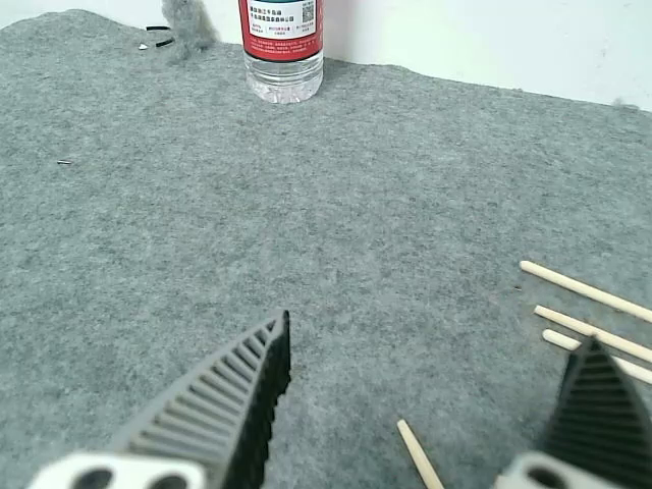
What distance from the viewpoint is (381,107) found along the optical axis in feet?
1.19

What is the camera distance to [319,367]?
21.1 cm

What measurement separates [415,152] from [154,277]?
0.628 ft

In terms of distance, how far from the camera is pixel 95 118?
1.141 ft

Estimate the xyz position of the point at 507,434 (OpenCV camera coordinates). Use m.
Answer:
(0.076, 0.079, 0.192)

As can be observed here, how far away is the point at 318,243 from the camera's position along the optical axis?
10.35 inches

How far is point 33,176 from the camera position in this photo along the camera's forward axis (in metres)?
0.30

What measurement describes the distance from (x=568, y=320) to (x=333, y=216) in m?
0.14

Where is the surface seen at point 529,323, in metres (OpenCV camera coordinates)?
(0.102, 0.039, 0.229)

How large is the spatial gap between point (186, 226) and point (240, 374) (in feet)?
0.61

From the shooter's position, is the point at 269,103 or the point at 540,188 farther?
the point at 269,103

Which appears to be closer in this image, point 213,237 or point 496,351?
point 496,351

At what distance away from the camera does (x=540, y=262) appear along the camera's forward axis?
0.26m

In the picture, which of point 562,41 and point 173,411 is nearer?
point 173,411

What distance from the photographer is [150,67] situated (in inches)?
15.78

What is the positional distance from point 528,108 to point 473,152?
0.262 feet

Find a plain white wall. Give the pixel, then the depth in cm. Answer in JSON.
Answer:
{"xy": [508, 42], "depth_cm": 36.2}

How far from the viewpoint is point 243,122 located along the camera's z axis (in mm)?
346
